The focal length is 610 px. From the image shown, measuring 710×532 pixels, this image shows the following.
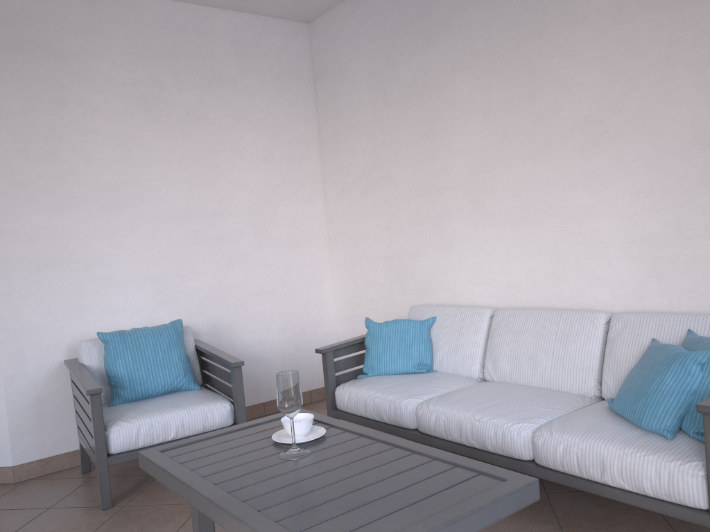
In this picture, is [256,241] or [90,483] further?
[256,241]

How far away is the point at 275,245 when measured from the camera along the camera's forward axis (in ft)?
14.8

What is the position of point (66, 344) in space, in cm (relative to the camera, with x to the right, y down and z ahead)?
(-171, 47, 365)

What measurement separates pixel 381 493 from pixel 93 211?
281 cm

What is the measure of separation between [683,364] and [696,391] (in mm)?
101

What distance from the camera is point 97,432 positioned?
296 centimetres

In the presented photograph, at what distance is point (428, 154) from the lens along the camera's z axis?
12.6ft

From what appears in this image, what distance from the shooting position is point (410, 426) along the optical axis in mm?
2990

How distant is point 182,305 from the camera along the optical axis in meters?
4.08

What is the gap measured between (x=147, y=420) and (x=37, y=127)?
184cm

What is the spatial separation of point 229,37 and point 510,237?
246 centimetres

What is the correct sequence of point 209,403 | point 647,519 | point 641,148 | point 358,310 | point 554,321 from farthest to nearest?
point 358,310 > point 209,403 > point 554,321 > point 641,148 > point 647,519

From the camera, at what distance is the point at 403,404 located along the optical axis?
3015 millimetres

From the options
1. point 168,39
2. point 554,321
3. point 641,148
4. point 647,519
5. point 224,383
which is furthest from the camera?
point 168,39

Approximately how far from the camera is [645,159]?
2.76m

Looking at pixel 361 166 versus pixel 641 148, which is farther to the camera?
pixel 361 166

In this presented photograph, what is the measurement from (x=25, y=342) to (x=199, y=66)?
6.88 feet

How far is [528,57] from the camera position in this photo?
3.19m

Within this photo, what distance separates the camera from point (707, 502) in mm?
1902

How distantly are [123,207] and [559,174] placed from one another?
2605mm

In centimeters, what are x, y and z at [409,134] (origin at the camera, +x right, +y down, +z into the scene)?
(35, -85, 396)

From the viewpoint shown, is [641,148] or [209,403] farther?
[209,403]

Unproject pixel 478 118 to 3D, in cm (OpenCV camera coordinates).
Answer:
(70, -84, 349)
